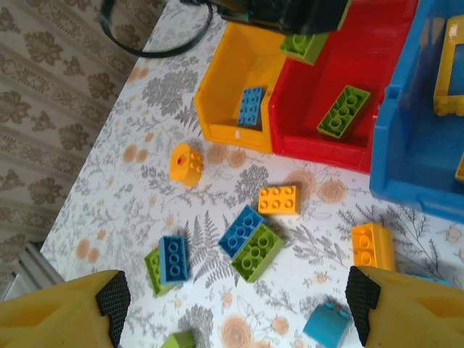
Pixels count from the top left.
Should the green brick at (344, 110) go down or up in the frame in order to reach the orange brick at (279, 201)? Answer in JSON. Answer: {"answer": "down"}
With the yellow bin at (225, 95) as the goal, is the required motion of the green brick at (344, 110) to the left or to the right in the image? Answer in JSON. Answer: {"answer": "left"}
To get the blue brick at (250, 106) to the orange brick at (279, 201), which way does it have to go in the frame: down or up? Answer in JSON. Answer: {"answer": "down"}
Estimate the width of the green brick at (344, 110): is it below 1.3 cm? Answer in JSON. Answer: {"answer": false}
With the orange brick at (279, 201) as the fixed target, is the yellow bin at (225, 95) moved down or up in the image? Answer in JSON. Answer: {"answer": "down"}
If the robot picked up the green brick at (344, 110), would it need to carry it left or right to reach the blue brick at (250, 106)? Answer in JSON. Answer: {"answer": "left"}
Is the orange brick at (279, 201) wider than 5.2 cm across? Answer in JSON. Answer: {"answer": false}
